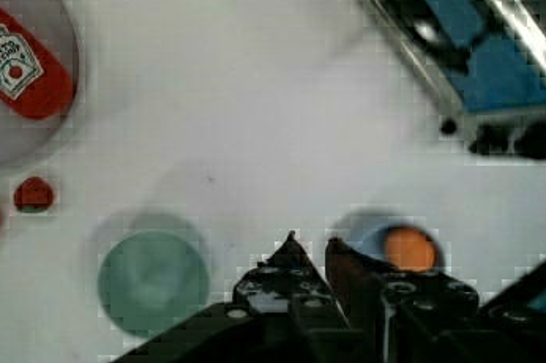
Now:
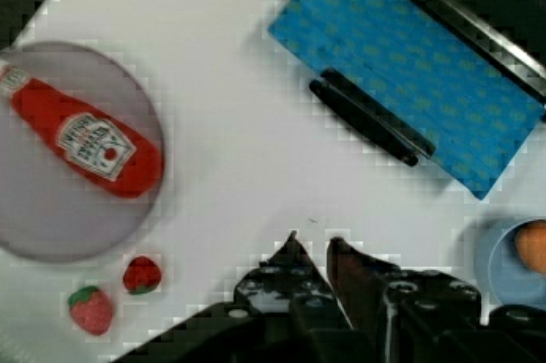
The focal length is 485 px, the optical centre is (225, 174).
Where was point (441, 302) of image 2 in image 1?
on the gripper
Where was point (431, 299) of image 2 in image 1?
on the gripper
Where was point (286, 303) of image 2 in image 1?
on the gripper
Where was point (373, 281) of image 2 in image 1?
on the gripper
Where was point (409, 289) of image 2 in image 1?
on the gripper
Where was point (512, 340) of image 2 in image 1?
on the gripper
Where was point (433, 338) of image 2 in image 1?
on the gripper
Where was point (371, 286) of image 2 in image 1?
on the gripper
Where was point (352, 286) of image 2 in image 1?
on the gripper
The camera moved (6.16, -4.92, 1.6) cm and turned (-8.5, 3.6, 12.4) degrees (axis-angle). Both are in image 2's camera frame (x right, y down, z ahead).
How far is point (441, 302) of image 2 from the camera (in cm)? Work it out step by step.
Same point in image 1: it moves with the camera, so can't triangulate
Depth by eye ≈ 11.4 cm
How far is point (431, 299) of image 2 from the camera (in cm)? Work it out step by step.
Same point in image 1: it moves with the camera, so can't triangulate
Depth by eye ≈ 11.7 cm
